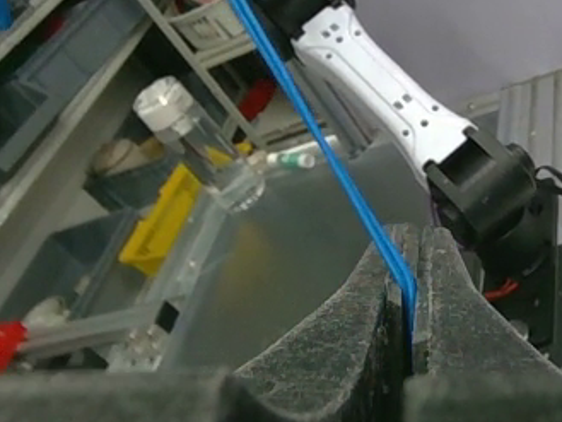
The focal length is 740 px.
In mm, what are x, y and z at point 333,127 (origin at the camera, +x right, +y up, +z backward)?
(72, 111, -988)

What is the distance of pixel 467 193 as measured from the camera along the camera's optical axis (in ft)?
1.95

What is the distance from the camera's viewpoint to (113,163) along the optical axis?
300.4 cm

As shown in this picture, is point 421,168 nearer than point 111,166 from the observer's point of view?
Yes

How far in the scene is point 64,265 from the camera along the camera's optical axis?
2833mm

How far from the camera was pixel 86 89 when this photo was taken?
2565mm

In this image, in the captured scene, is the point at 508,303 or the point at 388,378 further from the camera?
the point at 508,303

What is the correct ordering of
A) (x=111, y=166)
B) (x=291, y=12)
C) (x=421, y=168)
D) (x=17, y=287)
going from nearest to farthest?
(x=421, y=168), (x=291, y=12), (x=17, y=287), (x=111, y=166)

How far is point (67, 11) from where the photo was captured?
264.3 centimetres

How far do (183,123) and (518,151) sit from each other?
1.631ft

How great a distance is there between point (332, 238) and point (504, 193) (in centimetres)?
33.3

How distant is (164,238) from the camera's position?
2581mm

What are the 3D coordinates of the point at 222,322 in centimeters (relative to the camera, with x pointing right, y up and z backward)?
(-6.2, -12.8, -91.7)

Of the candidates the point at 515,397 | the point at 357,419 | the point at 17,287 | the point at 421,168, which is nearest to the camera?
the point at 515,397

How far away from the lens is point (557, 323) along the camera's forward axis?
0.61m

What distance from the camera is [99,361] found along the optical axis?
40.14 inches

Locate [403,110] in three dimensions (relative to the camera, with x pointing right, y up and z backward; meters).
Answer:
(0.107, 0.087, -0.636)

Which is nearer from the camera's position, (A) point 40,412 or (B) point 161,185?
(A) point 40,412

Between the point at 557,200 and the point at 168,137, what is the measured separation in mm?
508

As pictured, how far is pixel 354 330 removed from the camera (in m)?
0.09

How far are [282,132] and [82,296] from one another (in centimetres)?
94.8

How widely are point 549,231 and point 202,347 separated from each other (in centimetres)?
43.1

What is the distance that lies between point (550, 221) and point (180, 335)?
479 mm
